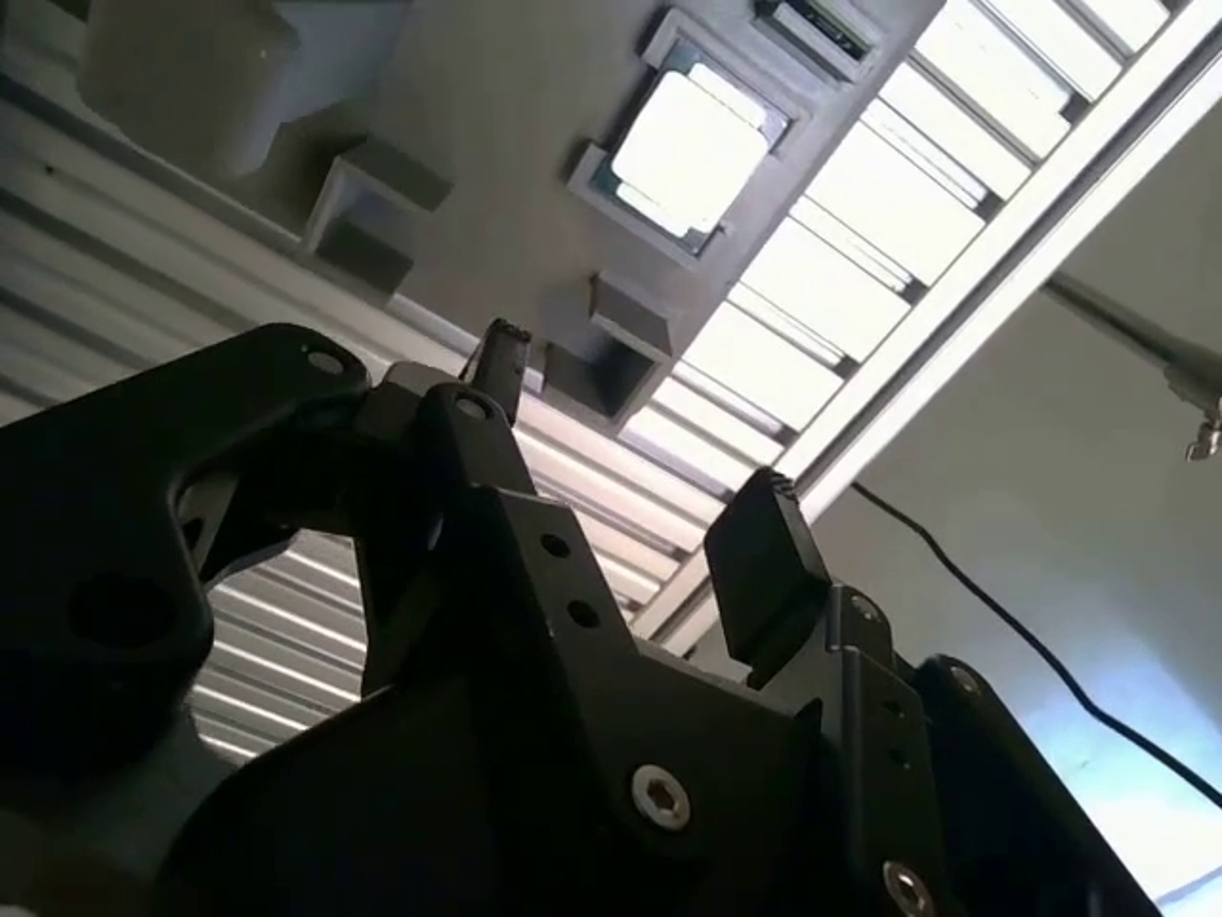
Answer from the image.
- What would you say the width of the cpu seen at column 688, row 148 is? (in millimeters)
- 43 mm
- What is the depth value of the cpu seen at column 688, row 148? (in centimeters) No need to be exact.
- 25 cm
